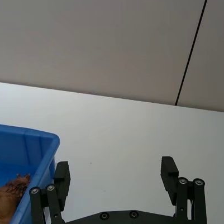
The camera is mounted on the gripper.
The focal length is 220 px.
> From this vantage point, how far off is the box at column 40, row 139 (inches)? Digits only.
12.4
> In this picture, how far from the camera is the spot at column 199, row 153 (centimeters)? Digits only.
41.5
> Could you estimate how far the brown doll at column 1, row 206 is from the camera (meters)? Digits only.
0.266
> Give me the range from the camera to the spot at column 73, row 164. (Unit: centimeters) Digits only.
37.0
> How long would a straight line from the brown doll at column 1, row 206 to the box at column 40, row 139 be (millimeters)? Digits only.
96
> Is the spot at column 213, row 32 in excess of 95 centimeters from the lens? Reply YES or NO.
NO
